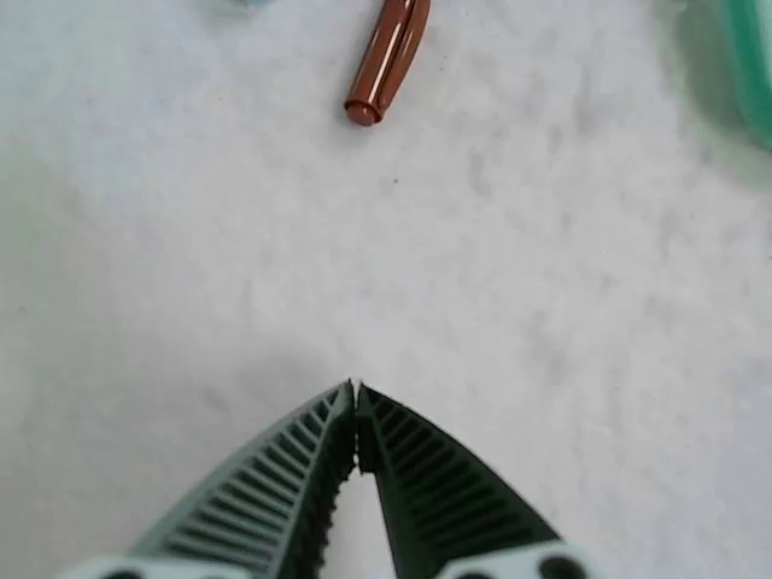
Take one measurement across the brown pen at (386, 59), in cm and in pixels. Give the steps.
Physical size ≈ 1.3 cm
Opposite edges: (365, 51), (409, 68)
Size in the image = √((409 − 365)² + (68 − 51)²) = 47 px
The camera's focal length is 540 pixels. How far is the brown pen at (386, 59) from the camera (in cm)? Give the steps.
Distance from the camera = focal length × physical size ÷ size in the image = 540 × 1.3 ÷ 47 = 14.9 cm
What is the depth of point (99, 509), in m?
0.14
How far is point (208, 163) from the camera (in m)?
0.15
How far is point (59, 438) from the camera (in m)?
0.14
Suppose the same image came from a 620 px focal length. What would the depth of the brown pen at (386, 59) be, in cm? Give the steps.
Distance from the camera = focal length × physical size ÷ size in the image = 620 × 1.3 ÷ 47 = 17.1 cm
